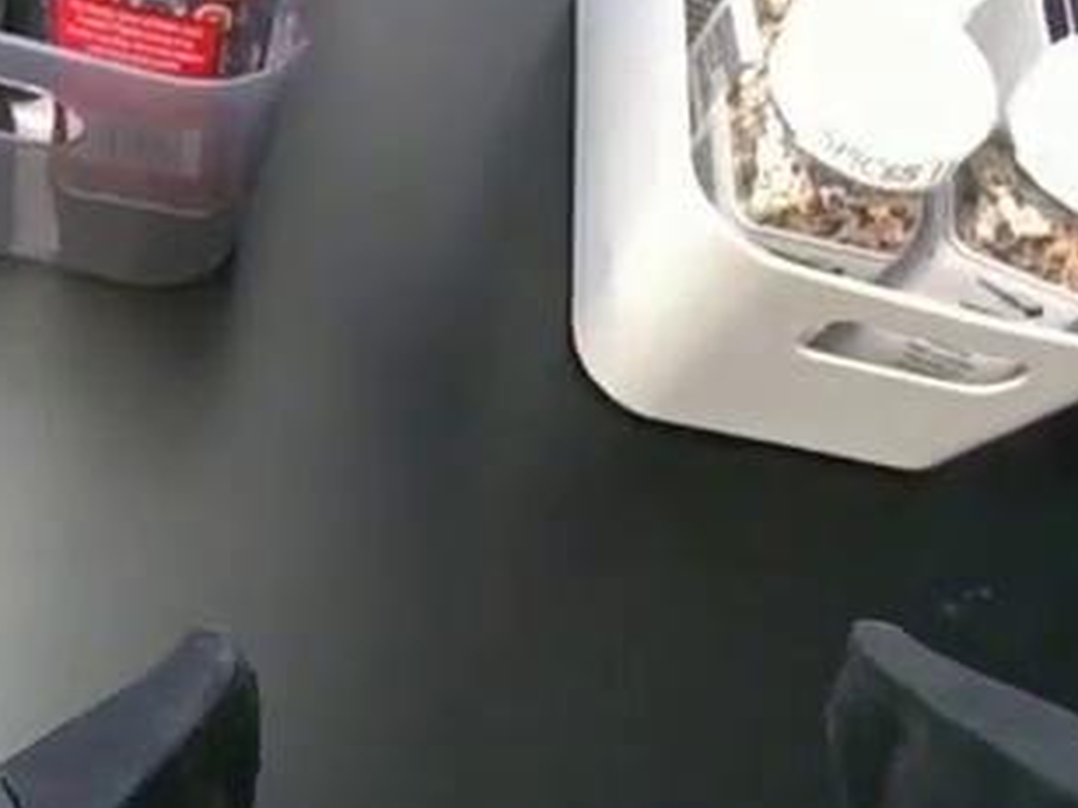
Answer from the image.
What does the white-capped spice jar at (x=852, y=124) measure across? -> About 4.3cm
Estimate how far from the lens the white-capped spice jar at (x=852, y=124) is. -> About 22.3cm
